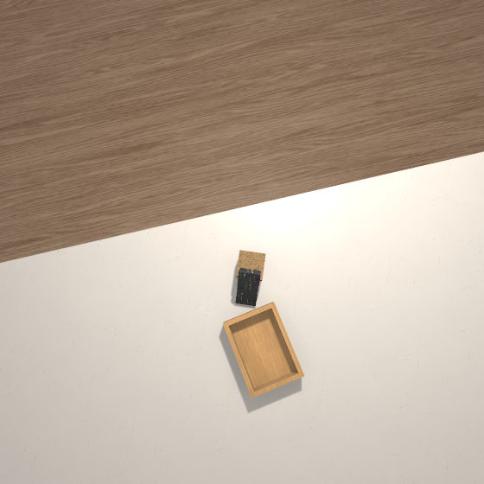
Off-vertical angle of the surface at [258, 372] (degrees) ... 90
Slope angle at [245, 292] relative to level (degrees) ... 51
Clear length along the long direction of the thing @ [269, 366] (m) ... 0.134
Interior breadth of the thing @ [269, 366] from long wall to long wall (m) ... 0.092
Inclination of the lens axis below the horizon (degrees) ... 82
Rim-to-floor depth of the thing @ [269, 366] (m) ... 0.030
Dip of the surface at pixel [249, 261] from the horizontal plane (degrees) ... 0
